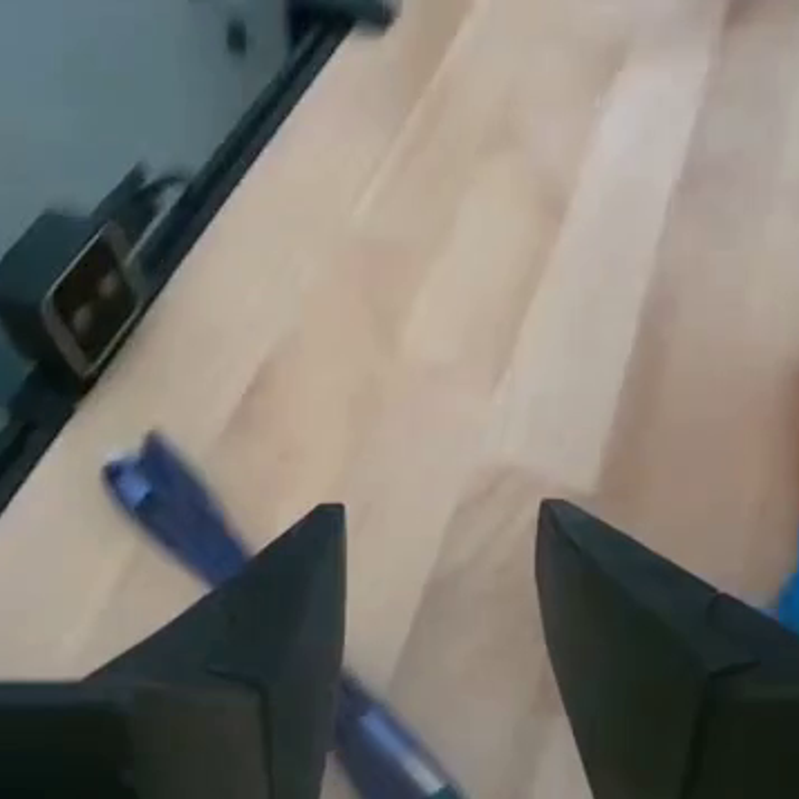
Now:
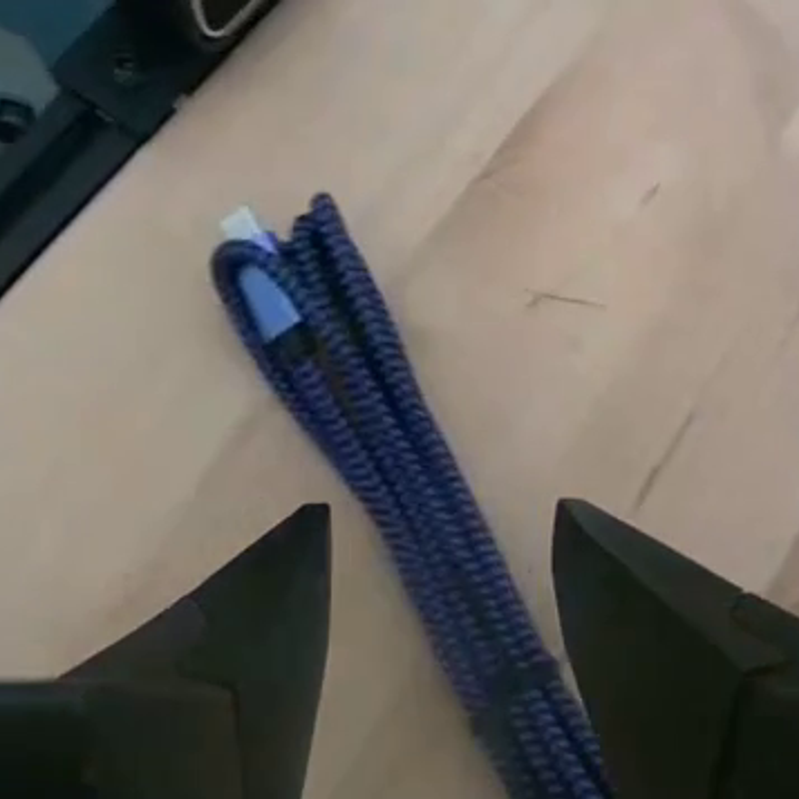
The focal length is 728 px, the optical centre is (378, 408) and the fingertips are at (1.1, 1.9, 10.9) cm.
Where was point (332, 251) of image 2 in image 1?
[162, 455]
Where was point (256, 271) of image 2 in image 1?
[125, 476]
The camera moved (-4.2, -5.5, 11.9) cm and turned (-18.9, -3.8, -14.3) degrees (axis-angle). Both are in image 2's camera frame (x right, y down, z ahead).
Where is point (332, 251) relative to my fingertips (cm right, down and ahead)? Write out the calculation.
In image 1: (162, 455)
Lens distortion: small
Corrected for the turn = (162, 455) rotated by (18.9, 3.8, 14.3) degrees = (231, 162)
Shift in x = 231 − 332 = -101 px
Pixels from centre = 231 − 378 = -147 px
Depth = (focal length × move right − pixels from centre × move ahead) / shift = (728 × (-4.2) − (-147) × 11.9) / (-101) = (-3057.6 − (-1749.3)) / (-101) = -1308.3 / (-101) = 13.0 cm
Right of the camera = (x − centre x) × depth / focal length = (332 − 378) × 13.0 / 728 = -0.8 cm
Down from the camera = (y − centre y) × depth / focal length = (251 − 408) × 13.0 / 728 = -2.8 cm
From the fingertips = (right, down, depth) − fingertips = (-0.8, -2.8, 13.0) − (1.1, 1.9, 10.9) = (-1.9, -4.7, 2.1) cm
Between the fingers? no
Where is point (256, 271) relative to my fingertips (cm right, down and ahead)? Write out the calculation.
In image 1: (125, 476)
Lens distortion: small
Corrected for the turn = (125, 476) rotated by (18.9, 3.8, 14.3) degrees = (191, 175)
Shift in y = 175 − 271 = -96 px
Pixels from centre = 175 − 408 = -233 px
Depth = (focal length × move down − pixels from centre × move ahead) / shift = (728 × (-5.5) − (-233) × 11.9) / (-96) = (-4004 − (-2772.7)) / (-96) = -1231.3 / (-96) = 12.8 cm
Right of the camera = (x − centre x) × depth / focal length = (256 − 378) × 12.8 / 728 = -2.1 cm
Down from the camera = (y − centre y) × depth / focal length = (271 − 408) × 12.8 / 728 = -2.4 cm
From the fingertips = (right, down, depth) − fingertips = (-2.1, -2.4, 12.8) − (1.1, 1.9, 10.9) = (-3.2, -4.3, 1.9) cm
Between the fingers? no
